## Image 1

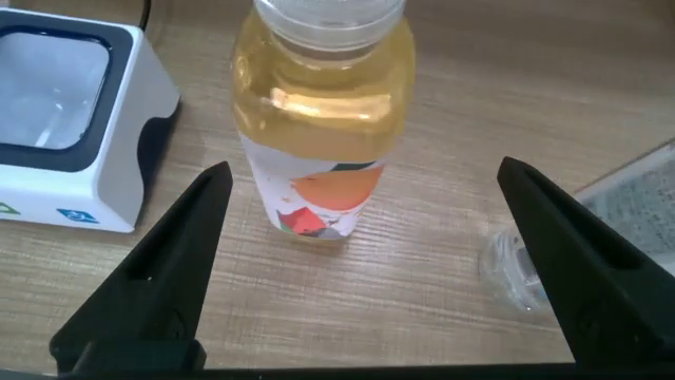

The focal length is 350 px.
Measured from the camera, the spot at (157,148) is 238 mm away.
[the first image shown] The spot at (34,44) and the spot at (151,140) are 80 mm apart.
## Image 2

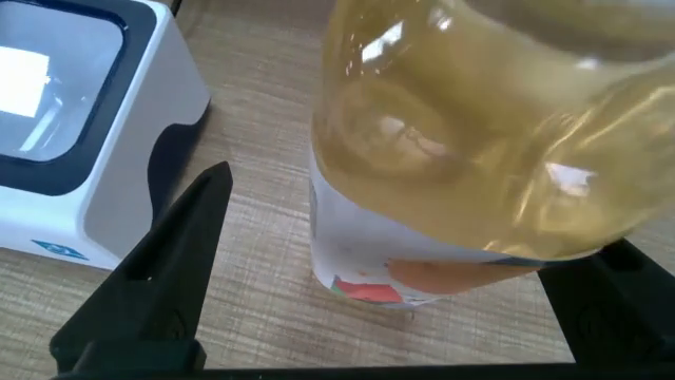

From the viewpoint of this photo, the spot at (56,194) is 128 mm away.
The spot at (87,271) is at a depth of 174 mm.
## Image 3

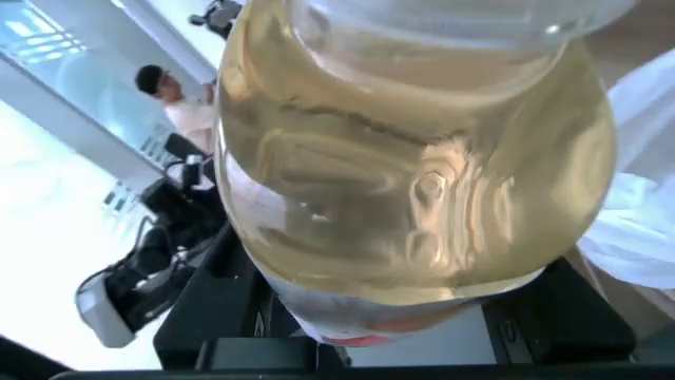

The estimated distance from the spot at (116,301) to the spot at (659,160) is 814 mm.
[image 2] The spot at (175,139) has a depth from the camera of 180 mm.
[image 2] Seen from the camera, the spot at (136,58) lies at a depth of 151 mm.
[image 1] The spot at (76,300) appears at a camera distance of 210 mm.
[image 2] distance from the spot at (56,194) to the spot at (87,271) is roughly 65 mm
